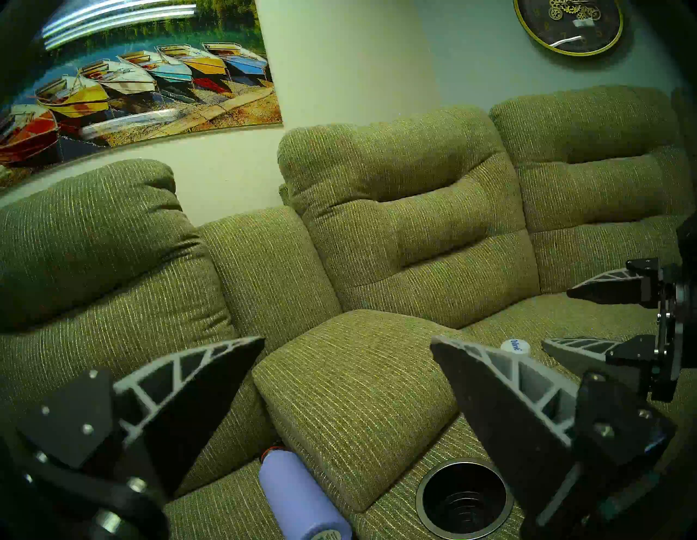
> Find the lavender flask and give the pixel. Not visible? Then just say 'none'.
(297, 498)
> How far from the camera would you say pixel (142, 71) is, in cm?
around 69.3 cm
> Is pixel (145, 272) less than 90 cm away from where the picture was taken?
yep
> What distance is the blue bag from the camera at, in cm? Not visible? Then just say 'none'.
none
